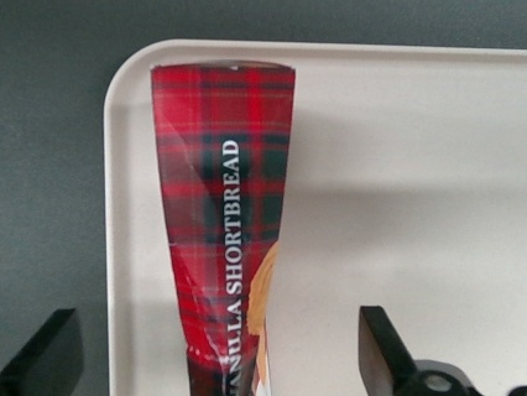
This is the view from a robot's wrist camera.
Forward distance along the approach axis, fingertips to the tray near x=464, y=196? -> 9cm
Tell me whether the tray near x=464, y=196 sits left of the fingers. True or false? -> false
